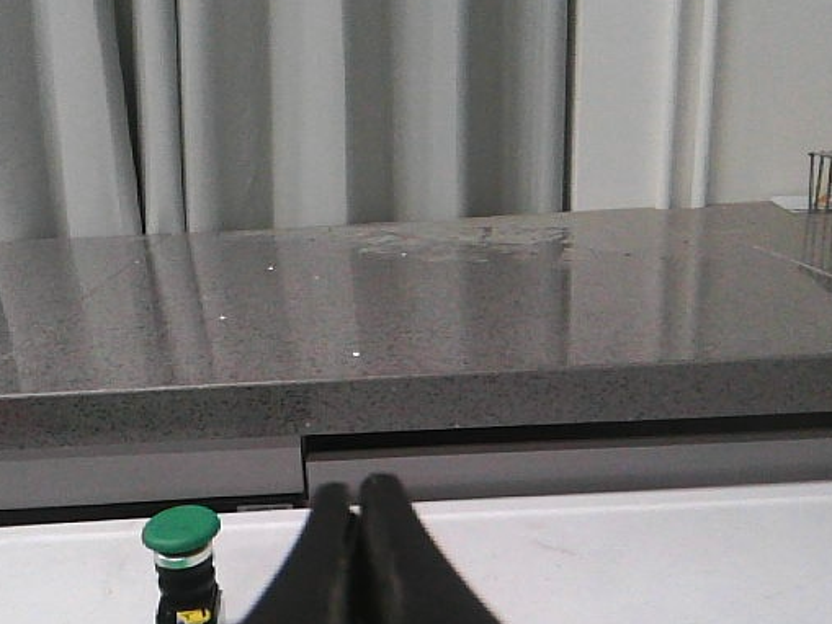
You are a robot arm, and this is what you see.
Q1. The green button within 500 millimetres of the fingers' ends?
a) Yes b) No
A1. a)

